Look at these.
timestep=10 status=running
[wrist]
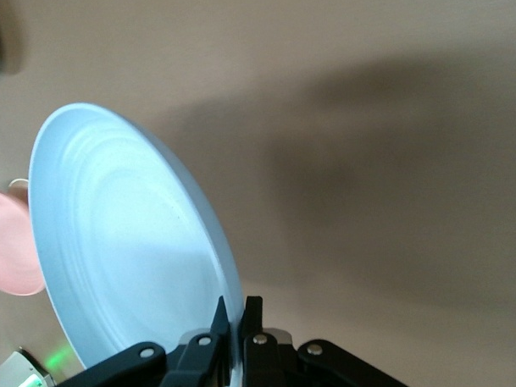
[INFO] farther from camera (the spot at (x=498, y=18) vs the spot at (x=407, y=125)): the spot at (x=407, y=125)
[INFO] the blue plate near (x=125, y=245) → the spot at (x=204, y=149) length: 13.8cm
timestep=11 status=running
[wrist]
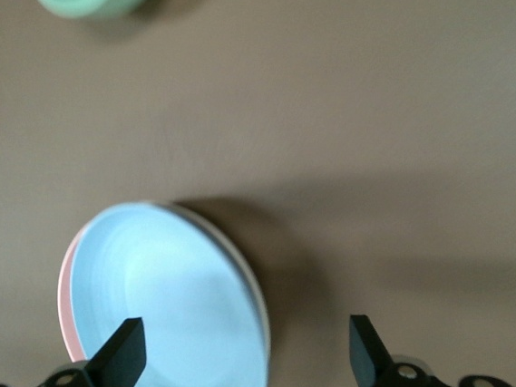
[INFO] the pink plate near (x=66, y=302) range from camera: 30.8cm
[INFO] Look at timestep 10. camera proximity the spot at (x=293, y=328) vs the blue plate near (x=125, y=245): the blue plate near (x=125, y=245)
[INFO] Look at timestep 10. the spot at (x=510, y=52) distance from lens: 19.1cm
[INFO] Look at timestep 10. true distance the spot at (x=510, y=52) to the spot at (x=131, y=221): 25.7cm
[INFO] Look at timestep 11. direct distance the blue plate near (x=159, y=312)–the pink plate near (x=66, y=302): 8.5cm
